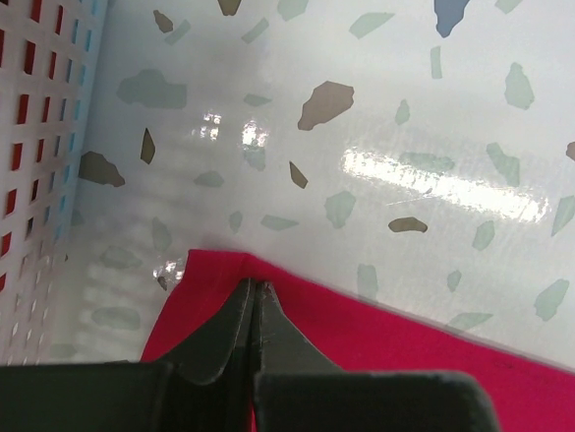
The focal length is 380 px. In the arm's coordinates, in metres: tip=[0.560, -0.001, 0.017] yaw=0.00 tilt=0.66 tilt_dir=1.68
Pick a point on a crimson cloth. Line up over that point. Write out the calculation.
Crimson cloth: pixel (539, 400)
Going straight down, the gripper lands at: (257, 283)
Error right in the image ~ 0.113 m
Error up in the image ~ -0.045 m
Image right, in the arm's axes = (cos(yaw), sin(yaw)) = (cos(0.00), sin(0.00)) = (1.000, 0.000)
Image up, in the arm's axes = (-sin(yaw), cos(yaw)) = (0.000, 1.000)
Move = error right * image right + error up * image up = 0.113 * (1.000, 0.000) + (-0.045) * (0.000, 1.000) = (0.113, -0.045) m
Target = tip + move = (0.560, -0.001) + (0.113, -0.045) = (0.673, -0.046) m
Length of the move = sqrt(0.113**2 + (-0.045)**2) = 0.122 m
Lined up before the move (within 0.02 m)? 0.122 >= 0.02, so no
